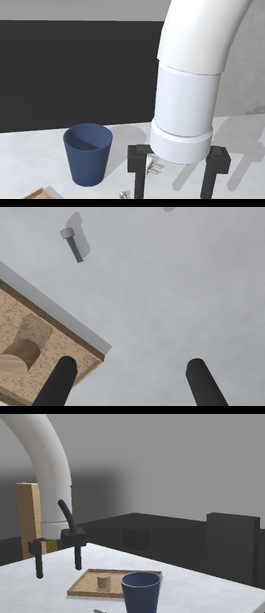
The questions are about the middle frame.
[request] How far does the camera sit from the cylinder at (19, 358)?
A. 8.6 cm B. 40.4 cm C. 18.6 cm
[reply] C. 18.6 cm
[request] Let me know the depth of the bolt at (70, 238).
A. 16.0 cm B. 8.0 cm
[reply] A. 16.0 cm
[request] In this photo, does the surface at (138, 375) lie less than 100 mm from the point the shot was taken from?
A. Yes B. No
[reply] B. No
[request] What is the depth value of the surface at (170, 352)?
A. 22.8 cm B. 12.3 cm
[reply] A. 22.8 cm
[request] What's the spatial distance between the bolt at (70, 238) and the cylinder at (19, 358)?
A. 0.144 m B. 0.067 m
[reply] A. 0.144 m
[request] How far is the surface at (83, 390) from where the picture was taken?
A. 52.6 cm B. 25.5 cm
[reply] B. 25.5 cm
